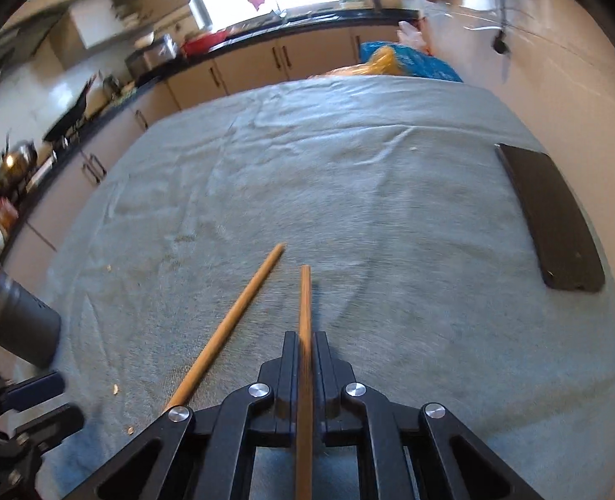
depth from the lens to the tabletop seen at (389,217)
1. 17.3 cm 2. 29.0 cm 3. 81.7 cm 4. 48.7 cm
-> 1. 17.3 cm
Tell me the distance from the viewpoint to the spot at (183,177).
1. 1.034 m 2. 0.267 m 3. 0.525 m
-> 2. 0.267 m
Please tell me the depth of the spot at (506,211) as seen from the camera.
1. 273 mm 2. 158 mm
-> 2. 158 mm
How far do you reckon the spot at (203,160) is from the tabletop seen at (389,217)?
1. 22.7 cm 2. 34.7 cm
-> 1. 22.7 cm
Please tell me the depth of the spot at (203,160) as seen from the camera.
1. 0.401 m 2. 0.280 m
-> 2. 0.280 m
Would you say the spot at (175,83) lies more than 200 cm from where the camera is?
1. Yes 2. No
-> 2. No
